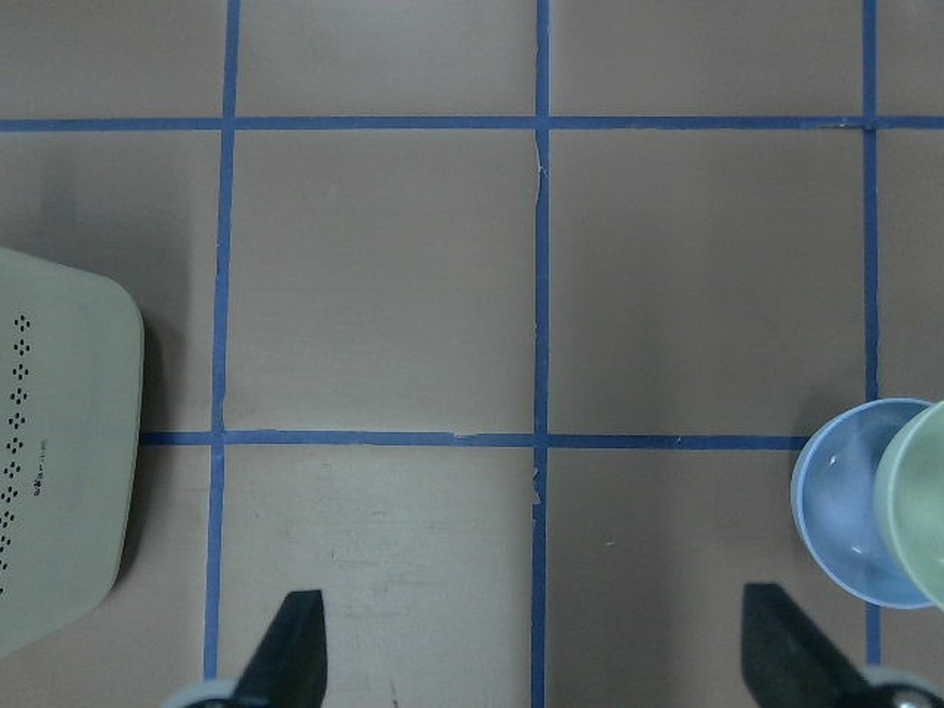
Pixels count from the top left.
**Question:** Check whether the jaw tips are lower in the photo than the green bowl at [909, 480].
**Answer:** Yes.

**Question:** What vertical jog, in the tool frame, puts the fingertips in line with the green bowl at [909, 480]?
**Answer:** Down by 56 millimeters.

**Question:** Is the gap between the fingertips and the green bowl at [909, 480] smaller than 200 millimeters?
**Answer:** No.

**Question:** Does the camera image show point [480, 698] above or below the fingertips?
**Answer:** Below.

